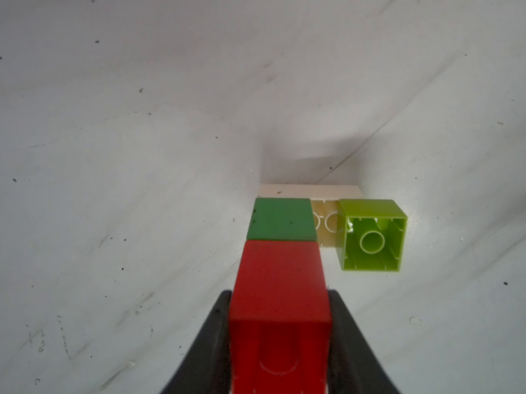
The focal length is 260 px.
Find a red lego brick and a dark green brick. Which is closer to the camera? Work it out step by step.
Red lego brick: pixel (280, 312), depth: about 7.3 cm
Dark green brick: pixel (272, 226), depth: about 11.2 cm
Compare the depths: 7.3 < 11.2
Answer: red lego brick
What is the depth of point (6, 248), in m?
0.19
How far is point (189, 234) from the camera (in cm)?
18.2
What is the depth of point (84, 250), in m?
0.19
